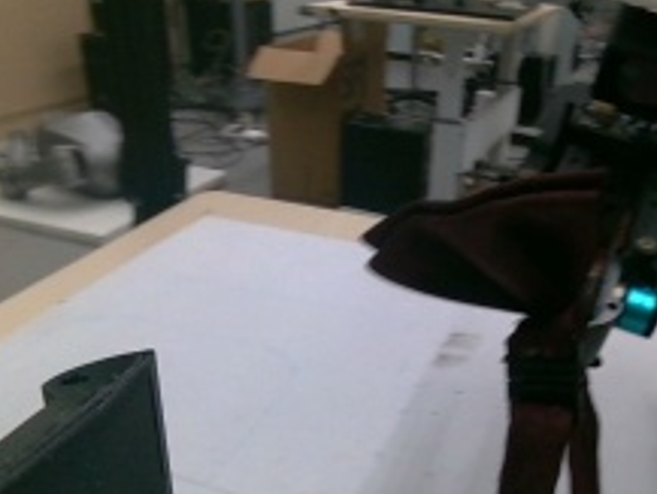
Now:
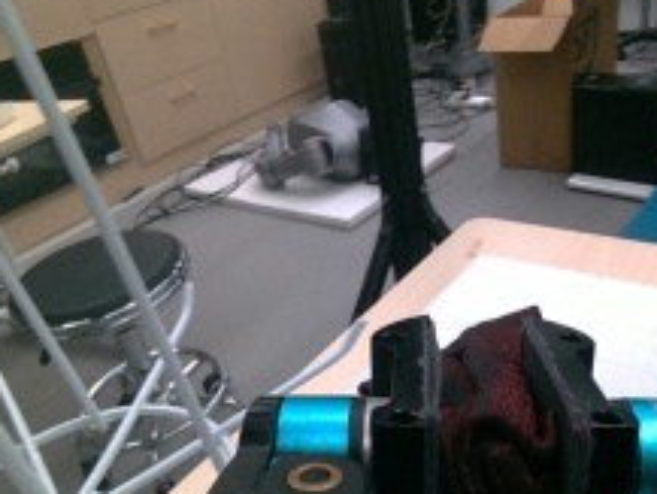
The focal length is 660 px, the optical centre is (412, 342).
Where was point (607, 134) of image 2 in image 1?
[373, 171]
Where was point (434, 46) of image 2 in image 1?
[211, 80]
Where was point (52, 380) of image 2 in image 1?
out of view
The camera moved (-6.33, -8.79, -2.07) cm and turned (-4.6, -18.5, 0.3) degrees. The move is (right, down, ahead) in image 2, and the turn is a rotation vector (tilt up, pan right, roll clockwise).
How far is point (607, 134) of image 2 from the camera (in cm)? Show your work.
Same point in image 1: (373, 171)
Lens distortion: small
With the camera's turn undone = (373, 171) rotated by (4.6, 18.5, -0.3) degrees = (591, 105)
Disparity in y = 105 - 134 = -29 px
Pixels from centre = 105 - 342 = -237 px
Depth = (focal length × move down - pixels from centre × move ahead) / disparity = (660 × (-8.79) - (-237) × (-2.07)) / (-29) = (-5801.4 - 490.59) / (-29) = -6291.99 / (-29) = 217.0 cm
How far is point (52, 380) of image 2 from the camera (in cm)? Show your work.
Same point in image 1: out of view, so can't triangulate
Depth ≈ 180.5 cm
